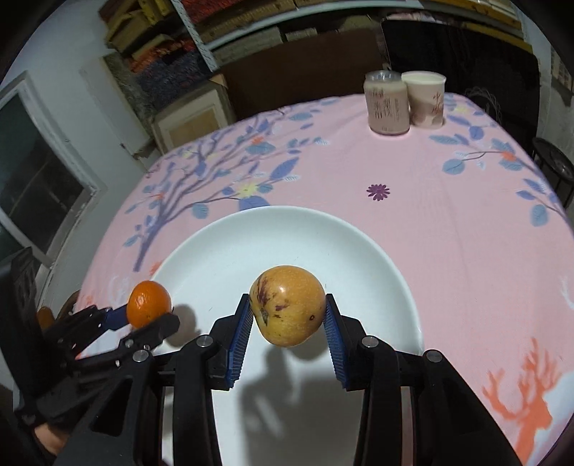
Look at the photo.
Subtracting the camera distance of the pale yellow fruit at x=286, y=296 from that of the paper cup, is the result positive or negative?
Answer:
Positive.
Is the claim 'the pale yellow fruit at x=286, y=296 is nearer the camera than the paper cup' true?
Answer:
Yes.
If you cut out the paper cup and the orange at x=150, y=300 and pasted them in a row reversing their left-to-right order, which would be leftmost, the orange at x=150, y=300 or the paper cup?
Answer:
The paper cup.
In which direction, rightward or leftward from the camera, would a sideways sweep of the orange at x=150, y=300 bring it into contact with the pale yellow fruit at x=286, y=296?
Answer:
Rightward.
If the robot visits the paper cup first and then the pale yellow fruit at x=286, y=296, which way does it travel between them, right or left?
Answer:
Left.
